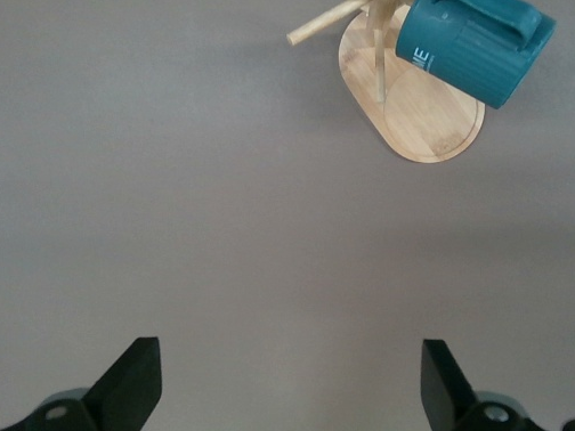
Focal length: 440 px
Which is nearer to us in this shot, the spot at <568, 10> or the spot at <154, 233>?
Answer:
spot at <568, 10>
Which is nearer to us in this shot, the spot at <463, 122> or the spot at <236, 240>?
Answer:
spot at <463, 122>
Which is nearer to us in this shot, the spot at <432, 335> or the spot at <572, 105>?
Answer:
spot at <572, 105>
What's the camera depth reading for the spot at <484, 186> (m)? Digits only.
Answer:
0.572
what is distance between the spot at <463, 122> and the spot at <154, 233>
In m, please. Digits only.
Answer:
0.453
